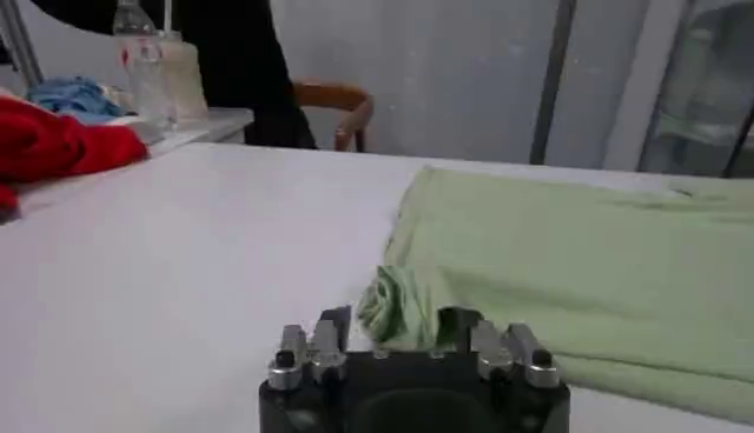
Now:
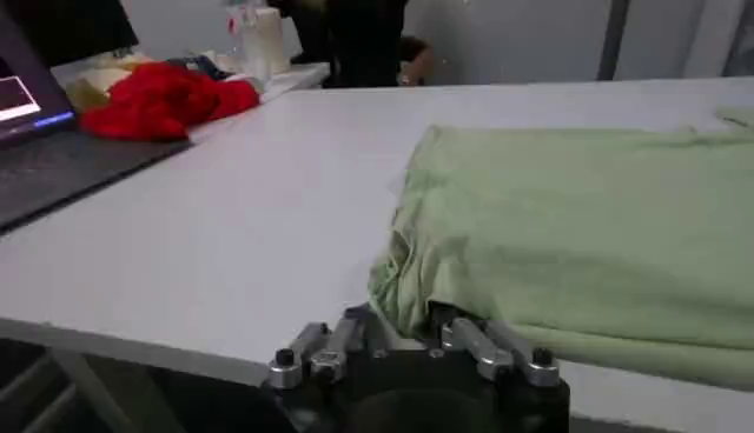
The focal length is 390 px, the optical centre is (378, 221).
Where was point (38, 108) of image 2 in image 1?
out of view
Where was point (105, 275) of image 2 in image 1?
out of view
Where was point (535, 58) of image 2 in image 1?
[474, 153]
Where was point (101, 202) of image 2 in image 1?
out of view
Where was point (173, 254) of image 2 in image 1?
out of view
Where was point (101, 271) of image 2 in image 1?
out of view
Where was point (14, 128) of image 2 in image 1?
out of view
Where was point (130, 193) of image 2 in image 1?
out of view
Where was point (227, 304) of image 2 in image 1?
out of view
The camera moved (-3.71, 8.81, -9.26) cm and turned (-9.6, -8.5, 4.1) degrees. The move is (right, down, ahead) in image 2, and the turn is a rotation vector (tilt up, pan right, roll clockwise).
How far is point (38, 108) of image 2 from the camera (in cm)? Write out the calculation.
Match in image 1: out of view, so can't triangulate
Depth by eye ≈ 54.5 cm
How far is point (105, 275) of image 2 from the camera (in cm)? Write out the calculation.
Match in image 1: out of view, so can't triangulate
Depth by eye ≈ 26.3 cm
